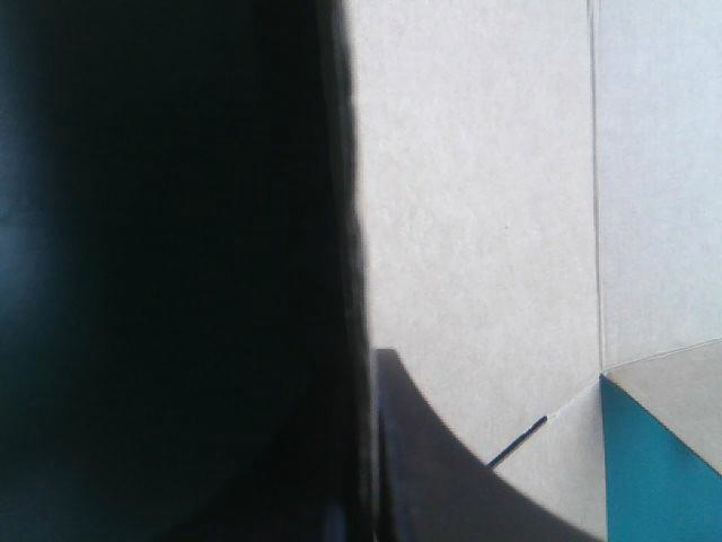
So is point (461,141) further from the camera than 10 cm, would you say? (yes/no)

yes

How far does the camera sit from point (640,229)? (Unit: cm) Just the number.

25.8

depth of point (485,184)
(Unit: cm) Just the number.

20.0

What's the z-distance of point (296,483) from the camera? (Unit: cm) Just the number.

7.1

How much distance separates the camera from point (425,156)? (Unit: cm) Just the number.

18.2

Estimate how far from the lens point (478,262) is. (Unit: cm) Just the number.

20.1

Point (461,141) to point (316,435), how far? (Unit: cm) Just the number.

13.2

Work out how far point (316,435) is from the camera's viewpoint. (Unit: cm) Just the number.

8.3

